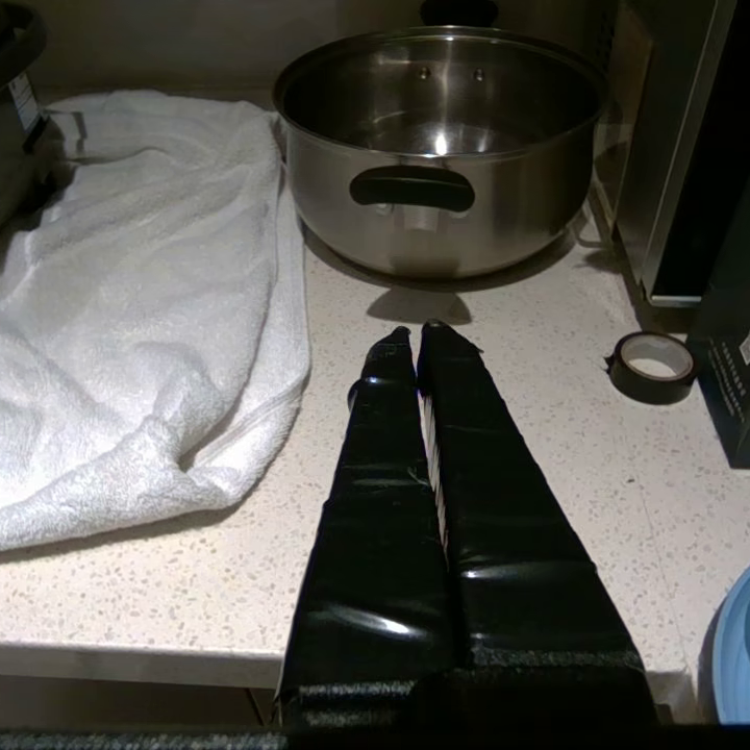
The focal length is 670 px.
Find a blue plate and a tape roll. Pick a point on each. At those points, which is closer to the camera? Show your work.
Blue plate: at (749, 704), depth ~ 28.6 cm
Tape roll: at (652, 366), depth ~ 44.4 cm
Compare the depths: 28.6 < 44.4
Closer to the camera: blue plate
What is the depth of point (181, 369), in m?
0.435
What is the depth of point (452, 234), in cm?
46.5
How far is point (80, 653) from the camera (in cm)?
33.5
